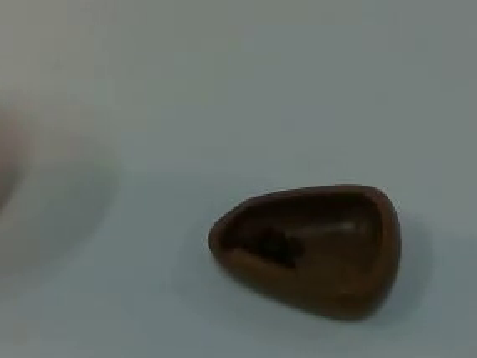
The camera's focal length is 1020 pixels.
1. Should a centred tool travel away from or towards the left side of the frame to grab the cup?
Away from.
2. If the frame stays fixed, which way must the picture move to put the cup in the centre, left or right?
Left.
